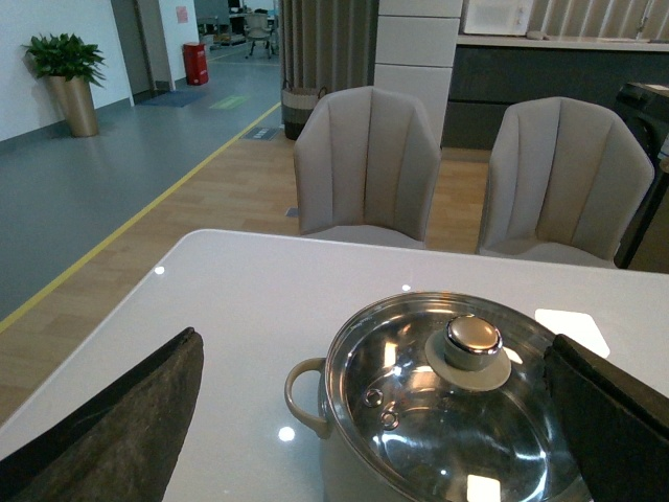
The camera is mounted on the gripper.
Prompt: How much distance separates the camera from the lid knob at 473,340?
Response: Around 32.1 cm

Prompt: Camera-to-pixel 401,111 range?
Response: Around 130.4 cm

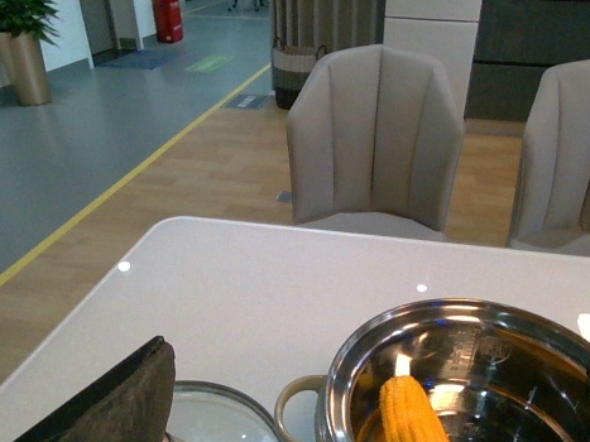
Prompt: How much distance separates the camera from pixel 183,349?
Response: Around 61.4 cm

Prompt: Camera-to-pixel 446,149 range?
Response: Around 130.8 cm

